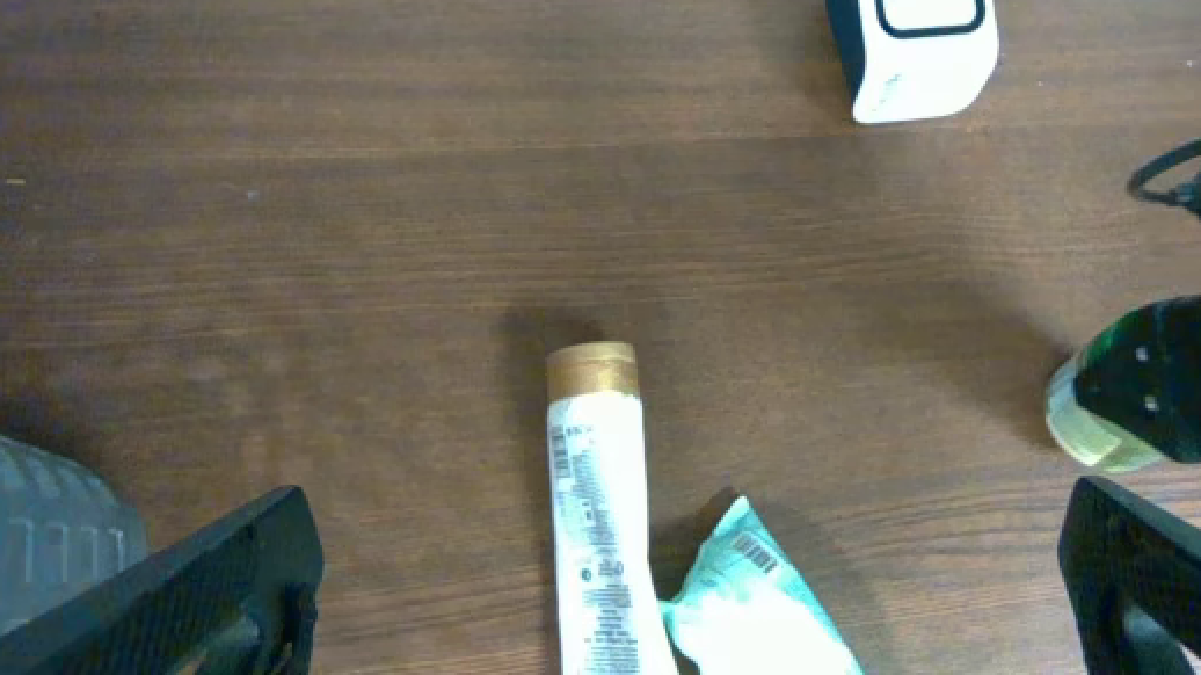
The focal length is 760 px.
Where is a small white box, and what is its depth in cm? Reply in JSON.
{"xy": [912, 17], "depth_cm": 45.8}
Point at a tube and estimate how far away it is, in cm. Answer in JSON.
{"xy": [613, 636], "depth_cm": 34.7}
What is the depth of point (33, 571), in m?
0.267
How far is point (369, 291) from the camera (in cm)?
42.8
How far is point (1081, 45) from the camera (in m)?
0.558
